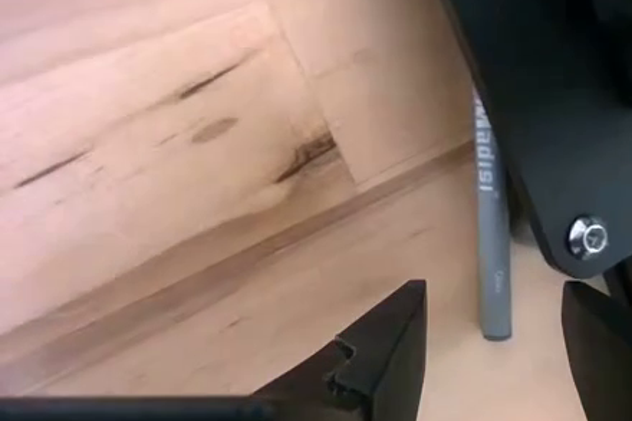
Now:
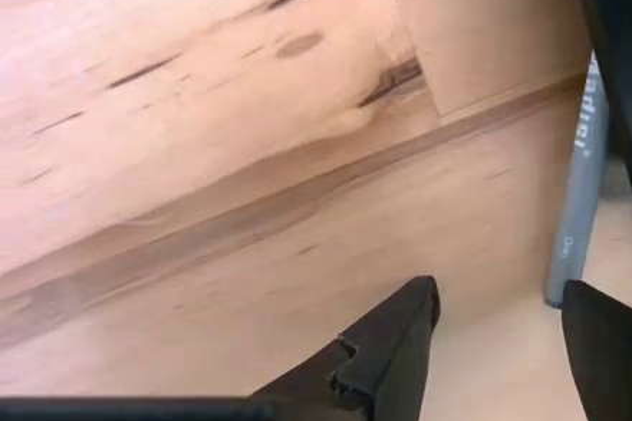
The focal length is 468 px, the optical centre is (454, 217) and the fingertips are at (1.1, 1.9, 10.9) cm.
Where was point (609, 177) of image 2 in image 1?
[516, 229]
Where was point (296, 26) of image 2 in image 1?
[209, 112]
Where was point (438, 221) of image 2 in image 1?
[364, 282]
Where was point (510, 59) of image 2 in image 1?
[418, 126]
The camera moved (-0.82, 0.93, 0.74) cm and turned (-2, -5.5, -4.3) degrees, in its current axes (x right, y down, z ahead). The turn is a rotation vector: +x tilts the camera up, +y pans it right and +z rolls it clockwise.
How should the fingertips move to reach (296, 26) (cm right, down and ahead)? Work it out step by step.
Same point in image 1: (209, 112)
Lens distortion: small
Without the rotation = (209, 112) rotated by (2, 5.5, 4.3) degrees = (270, 84)
Parallax in y = 84 - 26 = 58 px
Pixels from centre = 84 - 217 = -133 px
Depth = (focal length × move down - pixels from centre × move ahead) / parallax = (468 × 0.93 - (-133) × 0.74) / 58 = (435.24 - (-98.42)) / 58 = 533.66 / 58 = 9.2 cm
Right of the camera = (x - centre x) × depth / focal length = (296 - 454) × 9.2 / 468 = -3.1 cm
Down from the camera = (y - centre y) × depth / focal length = (26 - 217) × 9.2 / 468 = -3.8 cm
From the fingertips = (right, down, depth) - fingertips = (-3.1, -3.8, 9.2) - (1.1, 1.9, 10.9) = (-4.2, -5.7, -1.7) cm
Would the fingertips close on that exact spot? no
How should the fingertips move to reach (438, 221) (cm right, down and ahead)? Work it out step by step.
Same point in image 1: (364, 282)
Lens distortion: small
Without the rotation = (364, 282) rotated by (2, 5.5, 4.3) degrees = (406, 260)
Parallax in y = 260 - 221 = 39 px
Pixels from centre = 260 - 217 = 43 px
Depth = (focal length × move down - pixels from centre × move ahead) / parallax = (468 × 0.93 - 43 × 0.74) / 39 = (435.24 - 31.82) / 39 = 403.42 / 39 = 10.3 cm
Right of the camera = (x - centre x) × depth / focal length = (438 - 454) × 10.3 / 468 = -0.4 cm
Down from the camera = (y - centre y) × depth / focal length = (221 - 217) × 10.3 / 468 = 0.1 cm
From the fingertips = (right, down, depth) - fingertips = (-0.4, 0.1, 10.3) - (1.1, 1.9, 10.9) = (-1.5, -1.8, -0.6) cm
Would the fingertips close on that exact spot? no
